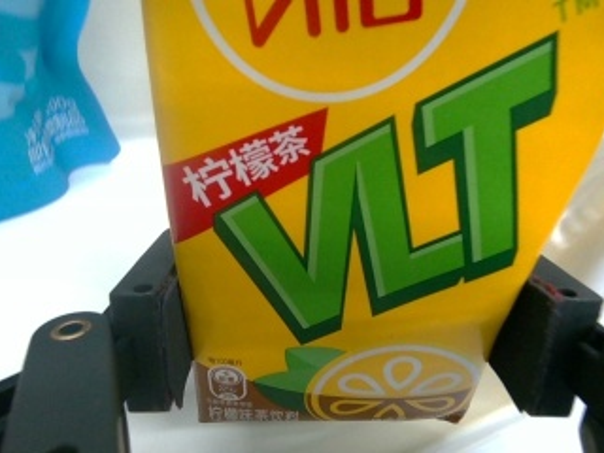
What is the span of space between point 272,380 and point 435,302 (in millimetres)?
35

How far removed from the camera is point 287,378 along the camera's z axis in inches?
3.14

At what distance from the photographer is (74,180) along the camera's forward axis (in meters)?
0.18

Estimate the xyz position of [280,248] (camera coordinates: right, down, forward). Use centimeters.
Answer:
(-0.3, 0.3, 6.4)

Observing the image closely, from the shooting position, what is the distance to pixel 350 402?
8.3 centimetres

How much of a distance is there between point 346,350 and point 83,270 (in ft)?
0.38

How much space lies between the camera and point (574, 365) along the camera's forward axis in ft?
0.21

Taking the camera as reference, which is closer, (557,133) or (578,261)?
(557,133)

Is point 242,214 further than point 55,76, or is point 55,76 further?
point 55,76

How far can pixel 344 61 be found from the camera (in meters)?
0.05

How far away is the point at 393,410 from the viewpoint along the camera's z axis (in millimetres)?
84

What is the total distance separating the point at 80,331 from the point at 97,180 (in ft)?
0.45

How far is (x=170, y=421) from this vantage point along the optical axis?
4.12 inches

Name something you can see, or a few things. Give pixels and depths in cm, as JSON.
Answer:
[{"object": "yellow drink box", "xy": [346, 199], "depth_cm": 5.9}]

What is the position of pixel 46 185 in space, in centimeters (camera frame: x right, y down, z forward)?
(-10.3, -1.6, 16.2)

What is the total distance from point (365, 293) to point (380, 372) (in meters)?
0.02

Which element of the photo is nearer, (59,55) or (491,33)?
(491,33)

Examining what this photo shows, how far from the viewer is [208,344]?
0.249 ft
